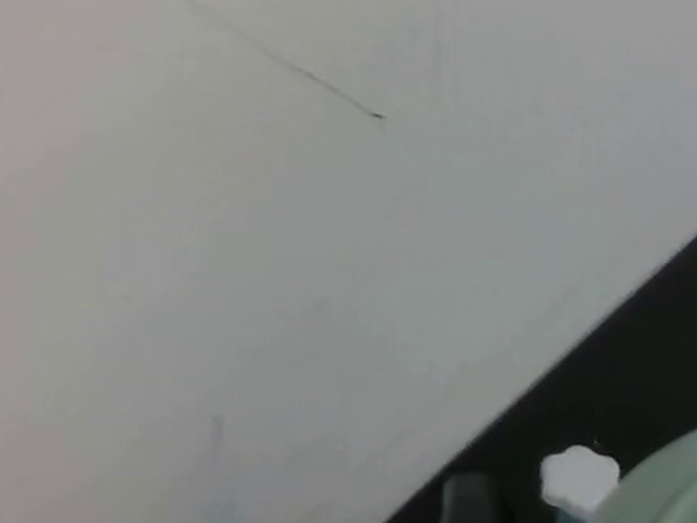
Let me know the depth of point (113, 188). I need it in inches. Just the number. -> 13.2
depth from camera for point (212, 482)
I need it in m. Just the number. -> 0.416
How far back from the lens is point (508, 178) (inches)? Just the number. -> 19.5
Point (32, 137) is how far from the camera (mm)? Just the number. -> 309
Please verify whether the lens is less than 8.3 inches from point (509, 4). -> No.
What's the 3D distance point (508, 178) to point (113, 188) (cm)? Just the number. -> 22.6
